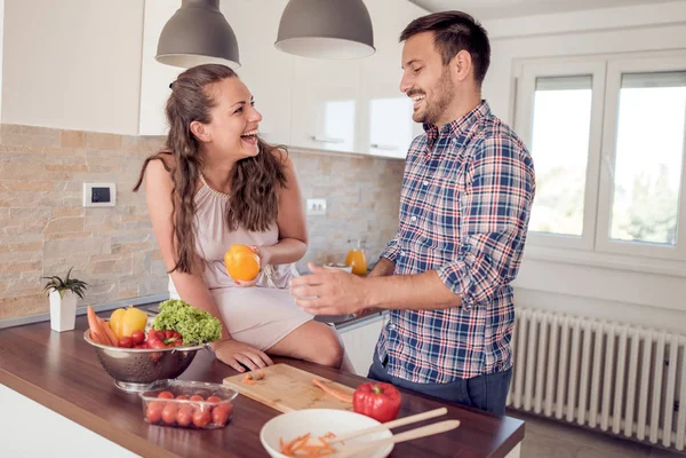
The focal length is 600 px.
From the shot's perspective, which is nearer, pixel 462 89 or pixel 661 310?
pixel 462 89

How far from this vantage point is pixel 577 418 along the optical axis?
11.7 ft

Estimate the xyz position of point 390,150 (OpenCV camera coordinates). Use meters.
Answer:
(0.26, -0.42, 3.28)

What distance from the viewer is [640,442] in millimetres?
3516

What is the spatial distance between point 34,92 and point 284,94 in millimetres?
912

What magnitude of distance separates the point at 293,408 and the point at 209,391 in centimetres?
19

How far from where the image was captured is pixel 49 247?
210 centimetres

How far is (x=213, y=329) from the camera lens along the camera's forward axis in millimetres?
1457

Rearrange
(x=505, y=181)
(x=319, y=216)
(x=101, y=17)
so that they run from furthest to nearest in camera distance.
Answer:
(x=319, y=216)
(x=101, y=17)
(x=505, y=181)

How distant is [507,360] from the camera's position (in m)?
1.64

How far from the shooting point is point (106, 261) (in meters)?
2.29

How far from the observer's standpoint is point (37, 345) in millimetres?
1841

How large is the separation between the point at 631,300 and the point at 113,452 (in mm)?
3080

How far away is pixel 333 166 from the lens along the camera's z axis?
136 inches

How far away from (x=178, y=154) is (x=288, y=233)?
438mm

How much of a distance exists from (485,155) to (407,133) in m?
2.01

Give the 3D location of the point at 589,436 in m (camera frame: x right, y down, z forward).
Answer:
(1.46, 1.23, 3.57)

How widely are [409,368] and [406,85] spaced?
0.77m

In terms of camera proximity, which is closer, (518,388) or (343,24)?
(343,24)

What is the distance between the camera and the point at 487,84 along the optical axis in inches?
155

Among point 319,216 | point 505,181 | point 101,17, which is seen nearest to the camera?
point 505,181

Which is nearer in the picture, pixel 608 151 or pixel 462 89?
pixel 462 89

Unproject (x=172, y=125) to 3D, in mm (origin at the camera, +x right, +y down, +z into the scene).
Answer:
(-536, -325, 1898)
